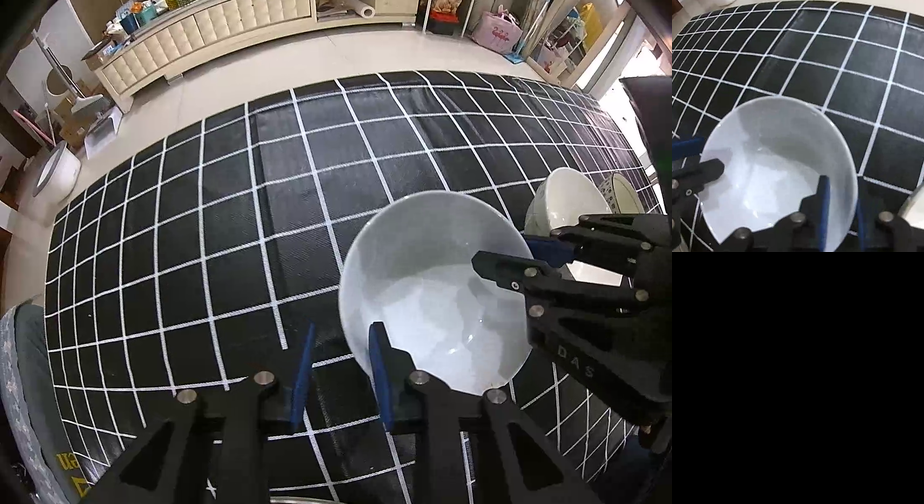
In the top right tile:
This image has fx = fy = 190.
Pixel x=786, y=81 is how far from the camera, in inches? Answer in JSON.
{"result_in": 7.6}

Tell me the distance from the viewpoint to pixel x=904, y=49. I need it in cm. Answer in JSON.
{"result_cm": 16.5}

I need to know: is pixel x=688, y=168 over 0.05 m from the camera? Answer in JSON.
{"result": true}

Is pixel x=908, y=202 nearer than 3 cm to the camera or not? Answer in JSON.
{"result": false}

